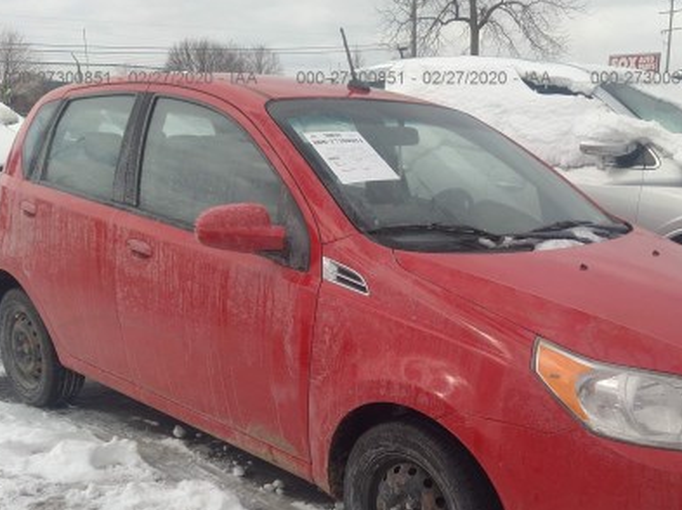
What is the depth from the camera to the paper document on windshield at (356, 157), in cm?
320.1
